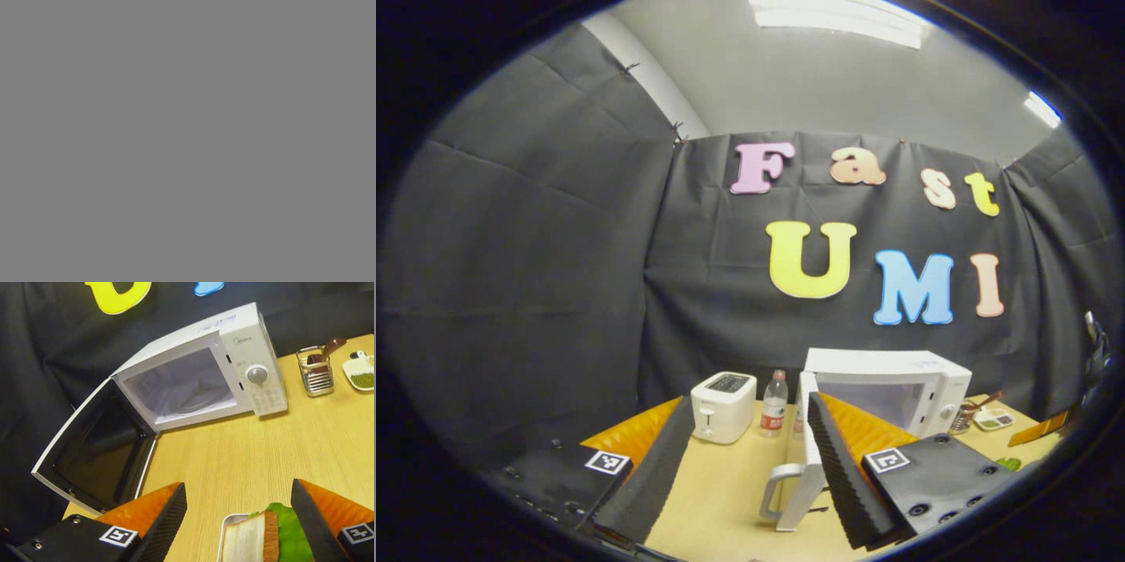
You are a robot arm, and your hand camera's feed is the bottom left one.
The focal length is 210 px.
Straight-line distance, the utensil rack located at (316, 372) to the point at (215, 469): 33.4 cm.
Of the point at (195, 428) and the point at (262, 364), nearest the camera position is the point at (262, 364).
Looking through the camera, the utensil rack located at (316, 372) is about 37.6 cm away.
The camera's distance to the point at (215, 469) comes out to 41.8 cm.
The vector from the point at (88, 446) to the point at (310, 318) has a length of 79.8 cm.
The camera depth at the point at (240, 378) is 39.8 cm.
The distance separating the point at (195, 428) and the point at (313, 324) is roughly 58.5 cm.
